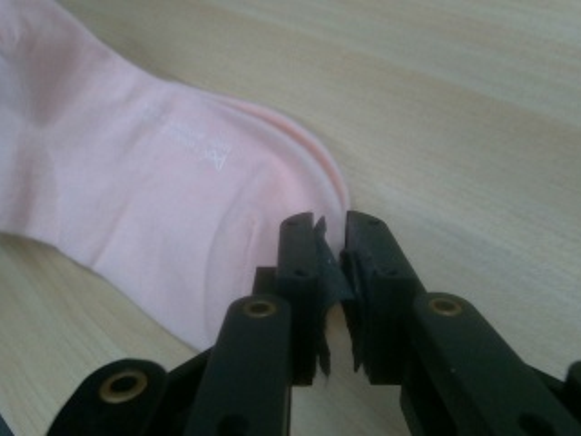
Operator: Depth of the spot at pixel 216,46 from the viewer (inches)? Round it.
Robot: The depth is 7 in.
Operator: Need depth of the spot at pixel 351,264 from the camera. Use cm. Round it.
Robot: Depth: 9 cm.
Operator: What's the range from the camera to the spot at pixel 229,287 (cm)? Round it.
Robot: The camera is 11 cm from the spot at pixel 229,287.
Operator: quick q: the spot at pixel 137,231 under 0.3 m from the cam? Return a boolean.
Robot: true
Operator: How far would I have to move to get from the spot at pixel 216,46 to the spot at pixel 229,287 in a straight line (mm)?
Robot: Roughly 114 mm.
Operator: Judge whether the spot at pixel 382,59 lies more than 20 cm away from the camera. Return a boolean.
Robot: false
